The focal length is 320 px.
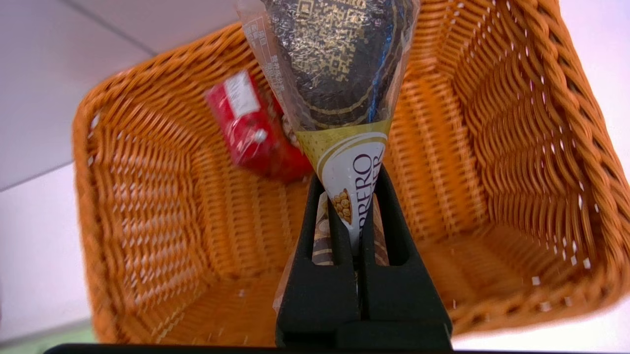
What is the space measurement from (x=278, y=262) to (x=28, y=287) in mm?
290

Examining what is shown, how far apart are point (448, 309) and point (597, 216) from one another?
7.7 cm

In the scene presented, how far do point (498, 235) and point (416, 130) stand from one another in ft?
0.301

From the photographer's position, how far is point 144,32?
0.627ft

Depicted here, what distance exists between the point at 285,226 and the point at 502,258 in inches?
5.99

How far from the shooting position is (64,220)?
0.332 meters

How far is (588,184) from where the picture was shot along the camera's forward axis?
0.463 feet

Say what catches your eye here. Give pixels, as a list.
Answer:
- clear snack packet (339,74)

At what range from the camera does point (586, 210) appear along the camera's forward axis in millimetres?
142

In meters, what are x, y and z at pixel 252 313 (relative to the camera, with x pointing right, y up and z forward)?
(-0.042, -0.087, 0.205)

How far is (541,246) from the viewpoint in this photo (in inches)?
6.53

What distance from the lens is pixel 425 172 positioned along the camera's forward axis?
0.236 meters

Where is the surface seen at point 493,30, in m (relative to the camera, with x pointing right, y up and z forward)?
(0.100, 0.085, 0.181)

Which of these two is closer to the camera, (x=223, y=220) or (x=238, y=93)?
(x=238, y=93)

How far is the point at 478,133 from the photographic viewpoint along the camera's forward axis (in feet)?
0.721

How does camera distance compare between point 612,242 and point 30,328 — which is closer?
point 612,242

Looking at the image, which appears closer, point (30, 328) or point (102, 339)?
point (102, 339)

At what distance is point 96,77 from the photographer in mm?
219
